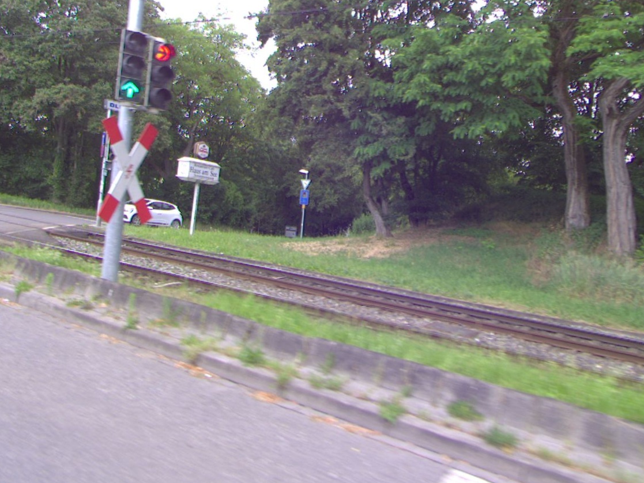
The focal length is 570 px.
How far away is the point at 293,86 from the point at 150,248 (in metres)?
6.87

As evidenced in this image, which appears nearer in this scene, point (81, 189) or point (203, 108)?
point (81, 189)

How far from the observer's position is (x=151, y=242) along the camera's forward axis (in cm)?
1823

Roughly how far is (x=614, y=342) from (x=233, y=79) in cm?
3077

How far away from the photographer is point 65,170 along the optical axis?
33.2 meters

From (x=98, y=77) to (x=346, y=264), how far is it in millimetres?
21615

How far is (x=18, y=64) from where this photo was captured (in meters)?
27.4

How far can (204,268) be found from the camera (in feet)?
45.6

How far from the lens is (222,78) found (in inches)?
1513

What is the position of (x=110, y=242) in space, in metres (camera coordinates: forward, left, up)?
(17.78, 6.43, -0.02)

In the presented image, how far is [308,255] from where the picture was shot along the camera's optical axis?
1785cm

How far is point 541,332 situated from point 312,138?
12.7 meters

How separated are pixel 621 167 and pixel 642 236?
2.04m

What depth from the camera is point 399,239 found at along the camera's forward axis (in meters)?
21.3

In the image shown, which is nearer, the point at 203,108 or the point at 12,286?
the point at 12,286

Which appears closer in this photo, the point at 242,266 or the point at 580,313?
the point at 580,313

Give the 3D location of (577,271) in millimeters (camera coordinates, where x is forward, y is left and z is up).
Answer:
(13569, -6242, -711)

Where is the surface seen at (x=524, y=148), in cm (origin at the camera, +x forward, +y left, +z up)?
(2839, -1034, 456)

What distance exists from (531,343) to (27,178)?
101 feet

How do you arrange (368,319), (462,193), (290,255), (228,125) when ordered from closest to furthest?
(368,319) < (290,255) < (462,193) < (228,125)

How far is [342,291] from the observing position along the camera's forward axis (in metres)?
13.3

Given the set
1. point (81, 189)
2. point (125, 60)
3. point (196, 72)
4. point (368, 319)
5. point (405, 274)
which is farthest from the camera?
point (196, 72)

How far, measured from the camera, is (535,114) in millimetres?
17678
